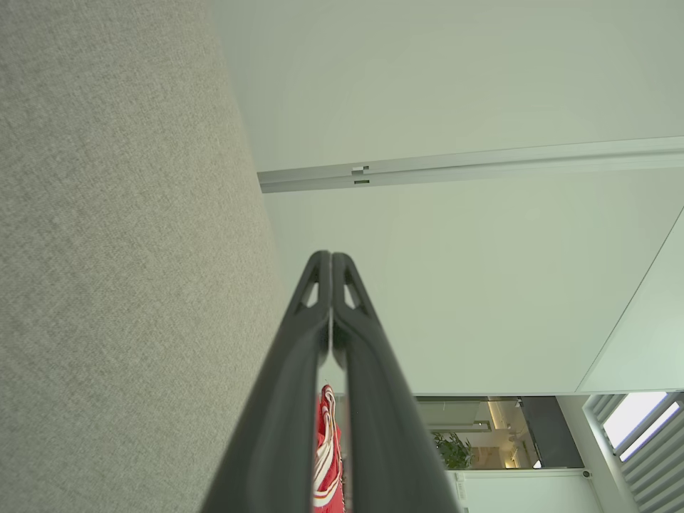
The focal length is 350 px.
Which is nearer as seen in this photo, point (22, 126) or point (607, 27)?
point (22, 126)

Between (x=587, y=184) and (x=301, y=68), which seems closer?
(x=301, y=68)

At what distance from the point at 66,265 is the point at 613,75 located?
0.830 metres

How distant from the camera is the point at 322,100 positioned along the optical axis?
2.152 ft

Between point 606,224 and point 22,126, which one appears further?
point 606,224

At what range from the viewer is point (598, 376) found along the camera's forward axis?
1304 millimetres

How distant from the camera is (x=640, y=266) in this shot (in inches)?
36.56

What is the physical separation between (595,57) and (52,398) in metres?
0.827

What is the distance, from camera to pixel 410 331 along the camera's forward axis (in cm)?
114.3

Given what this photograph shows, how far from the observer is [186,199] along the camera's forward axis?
0.772 feet

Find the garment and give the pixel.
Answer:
(326, 457)

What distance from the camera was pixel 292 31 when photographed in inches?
22.67

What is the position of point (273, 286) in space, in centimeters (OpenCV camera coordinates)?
(-8.5, 3.8, 43.8)

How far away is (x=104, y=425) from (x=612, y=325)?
133.8 cm

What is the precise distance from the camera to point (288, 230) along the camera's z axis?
34.54 inches

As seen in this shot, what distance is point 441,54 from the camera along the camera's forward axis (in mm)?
601

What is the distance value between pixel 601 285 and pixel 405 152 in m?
0.689

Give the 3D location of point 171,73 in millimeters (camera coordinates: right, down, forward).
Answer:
(-113, -122, 220)
